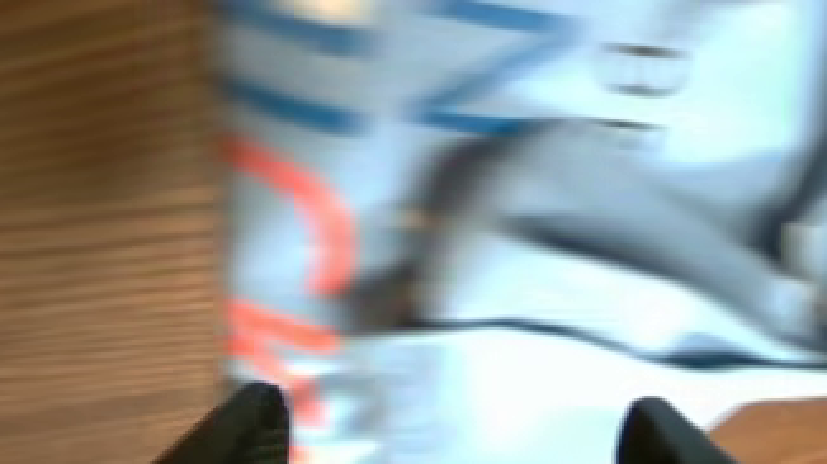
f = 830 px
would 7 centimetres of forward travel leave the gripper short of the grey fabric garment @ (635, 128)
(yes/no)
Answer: yes
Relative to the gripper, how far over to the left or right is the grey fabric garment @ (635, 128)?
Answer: It's 4.8 centimetres to the right.
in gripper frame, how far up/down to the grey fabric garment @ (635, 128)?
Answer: It's 2.4 centimetres down in the gripper's frame.
